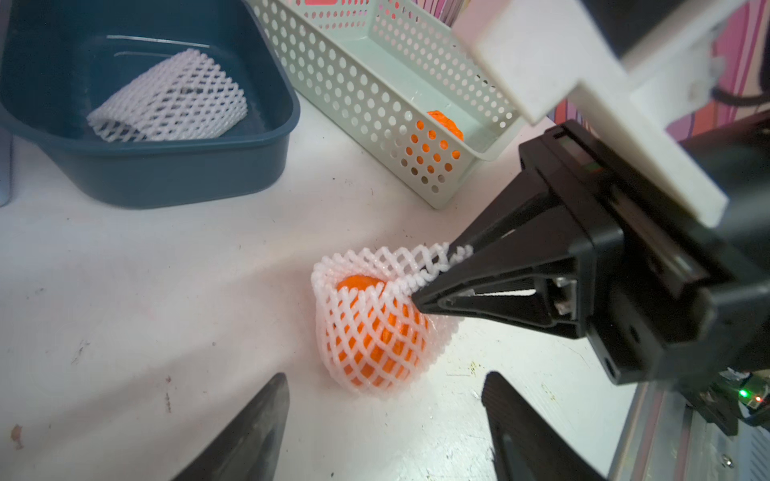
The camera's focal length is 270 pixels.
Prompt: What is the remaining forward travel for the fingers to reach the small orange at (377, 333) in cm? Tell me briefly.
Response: 4.1 cm forward.

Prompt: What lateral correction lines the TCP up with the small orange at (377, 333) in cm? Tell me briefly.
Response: Roughly 0.5 cm to the left.

